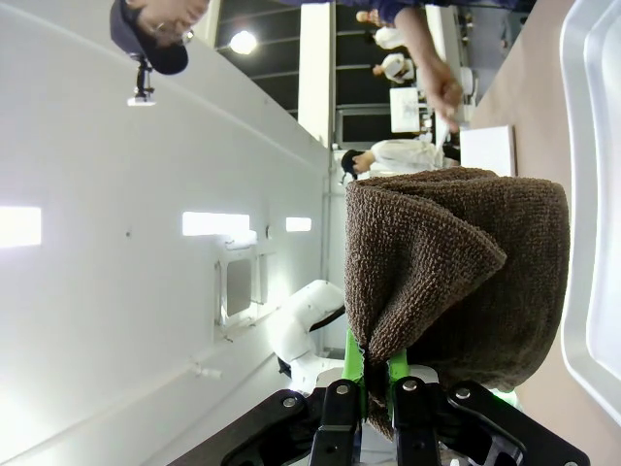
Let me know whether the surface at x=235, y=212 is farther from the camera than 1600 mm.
yep
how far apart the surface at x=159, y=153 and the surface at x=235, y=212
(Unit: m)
Roughly 1.128 m in a straight line.
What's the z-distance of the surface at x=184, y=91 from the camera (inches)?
Maybe 97.2 in.
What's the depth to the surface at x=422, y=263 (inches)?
Depth: 4.4 in.
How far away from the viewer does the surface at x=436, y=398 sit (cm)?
About 9.3 cm.
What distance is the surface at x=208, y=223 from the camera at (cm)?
Looks like 287.0 cm.
